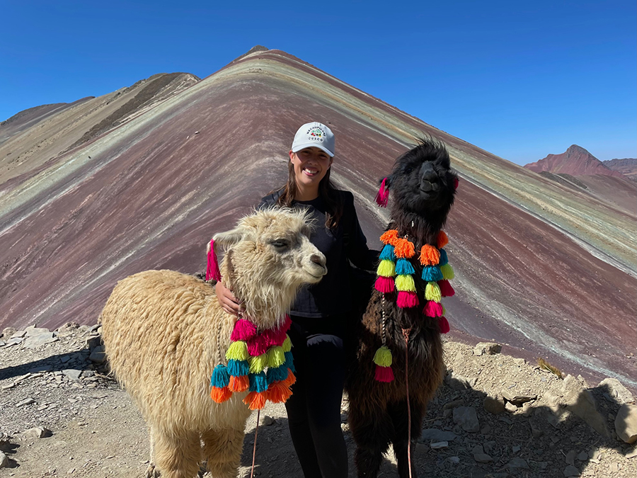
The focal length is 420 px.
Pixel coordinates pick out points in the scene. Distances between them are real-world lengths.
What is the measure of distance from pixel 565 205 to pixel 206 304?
716 inches

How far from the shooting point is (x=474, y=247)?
912 cm

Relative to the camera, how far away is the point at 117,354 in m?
2.83

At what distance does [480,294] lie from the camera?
25.0 ft

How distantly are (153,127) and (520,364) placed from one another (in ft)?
57.6

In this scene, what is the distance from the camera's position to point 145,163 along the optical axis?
42.3 ft

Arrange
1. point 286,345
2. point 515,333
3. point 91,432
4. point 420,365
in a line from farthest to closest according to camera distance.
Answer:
point 515,333, point 91,432, point 420,365, point 286,345

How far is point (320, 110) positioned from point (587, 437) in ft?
44.8

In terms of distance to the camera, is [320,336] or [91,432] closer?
[320,336]

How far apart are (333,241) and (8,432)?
3.38 meters

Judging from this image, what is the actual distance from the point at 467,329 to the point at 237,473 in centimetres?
469

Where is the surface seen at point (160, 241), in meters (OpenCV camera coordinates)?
(-3.11, 0.04, 8.21)

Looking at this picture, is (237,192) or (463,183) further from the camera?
(463,183)

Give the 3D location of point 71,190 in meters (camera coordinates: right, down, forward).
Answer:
(-8.70, -1.70, 14.71)

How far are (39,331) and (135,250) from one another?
285cm

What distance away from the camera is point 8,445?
329cm

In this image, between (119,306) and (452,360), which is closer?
(119,306)

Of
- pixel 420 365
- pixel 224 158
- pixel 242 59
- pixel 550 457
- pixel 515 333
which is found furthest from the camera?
pixel 242 59

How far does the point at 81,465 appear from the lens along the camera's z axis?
3.13 m

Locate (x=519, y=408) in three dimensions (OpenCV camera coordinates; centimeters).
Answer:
(164, 138, 341)

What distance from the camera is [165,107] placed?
21078mm

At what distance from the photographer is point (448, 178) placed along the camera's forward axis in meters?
2.47

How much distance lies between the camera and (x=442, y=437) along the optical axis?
3.30m
